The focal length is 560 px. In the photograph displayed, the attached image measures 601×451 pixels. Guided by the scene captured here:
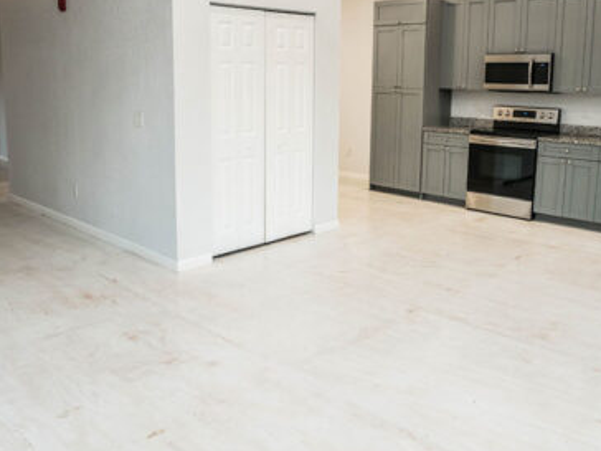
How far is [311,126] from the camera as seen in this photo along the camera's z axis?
17.3 feet

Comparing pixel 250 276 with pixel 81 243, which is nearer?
pixel 250 276

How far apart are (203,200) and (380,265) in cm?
153

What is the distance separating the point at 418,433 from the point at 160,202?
2742 millimetres

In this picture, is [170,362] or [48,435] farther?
[170,362]

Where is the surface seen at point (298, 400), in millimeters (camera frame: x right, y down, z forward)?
(-18, 819, 2788)

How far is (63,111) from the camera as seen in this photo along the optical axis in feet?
18.3

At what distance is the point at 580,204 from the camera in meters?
5.82

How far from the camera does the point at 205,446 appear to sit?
8.02ft

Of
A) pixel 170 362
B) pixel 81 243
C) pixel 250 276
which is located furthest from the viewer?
pixel 81 243

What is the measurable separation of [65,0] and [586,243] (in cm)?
548

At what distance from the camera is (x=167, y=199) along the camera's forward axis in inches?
174

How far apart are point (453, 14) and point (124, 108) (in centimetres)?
421

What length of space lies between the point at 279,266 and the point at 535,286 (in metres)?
1.94

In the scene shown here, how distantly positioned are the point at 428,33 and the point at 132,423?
5.52 metres

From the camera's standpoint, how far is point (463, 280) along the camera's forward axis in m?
4.40

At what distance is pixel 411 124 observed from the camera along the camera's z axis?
6.89 metres

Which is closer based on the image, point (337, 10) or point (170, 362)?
point (170, 362)

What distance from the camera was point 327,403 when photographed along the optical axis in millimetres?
2767

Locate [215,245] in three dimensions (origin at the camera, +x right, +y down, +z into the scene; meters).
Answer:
(-0.72, 0.15, 4.74)

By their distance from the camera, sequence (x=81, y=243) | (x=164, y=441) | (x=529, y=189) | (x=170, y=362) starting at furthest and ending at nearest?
(x=529, y=189), (x=81, y=243), (x=170, y=362), (x=164, y=441)

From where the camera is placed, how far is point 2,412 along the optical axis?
8.70 feet

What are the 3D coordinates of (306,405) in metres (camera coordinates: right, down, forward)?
(0.02, 0.83, 2.75)
